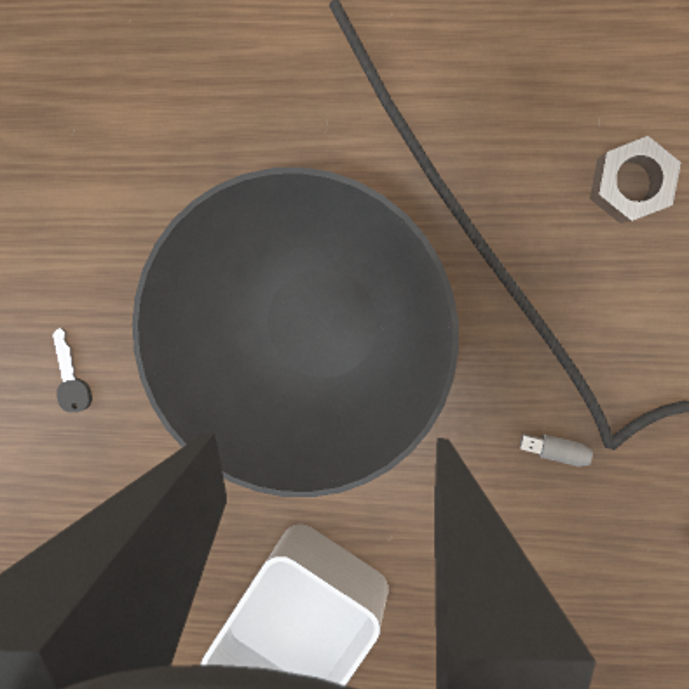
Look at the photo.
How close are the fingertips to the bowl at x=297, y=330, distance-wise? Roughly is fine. 213 mm.
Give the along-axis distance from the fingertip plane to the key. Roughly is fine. 190 mm.
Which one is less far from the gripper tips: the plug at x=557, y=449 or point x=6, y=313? The plug at x=557, y=449.
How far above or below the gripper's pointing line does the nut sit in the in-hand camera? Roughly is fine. 22 mm up.
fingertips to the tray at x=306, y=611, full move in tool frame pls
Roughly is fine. 53 mm left, 236 mm down, 132 mm forward.
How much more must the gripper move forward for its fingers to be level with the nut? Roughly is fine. 205 mm.
